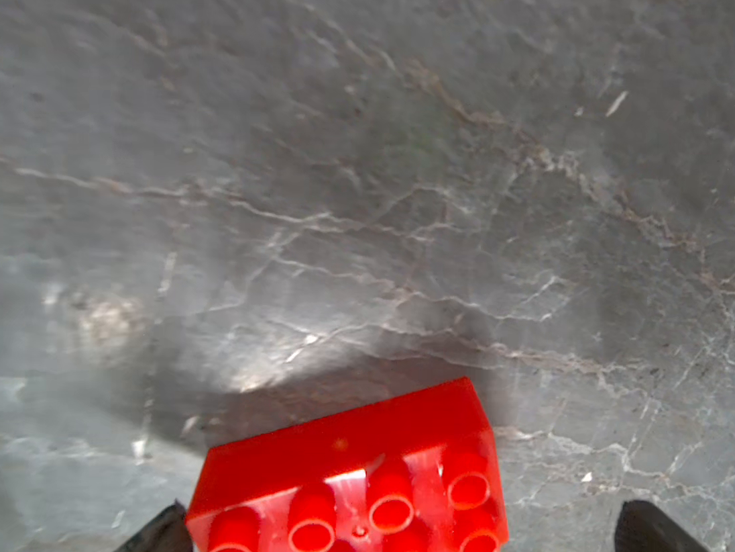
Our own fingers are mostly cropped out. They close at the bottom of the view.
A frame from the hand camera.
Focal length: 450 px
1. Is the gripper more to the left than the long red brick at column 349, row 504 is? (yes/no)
no
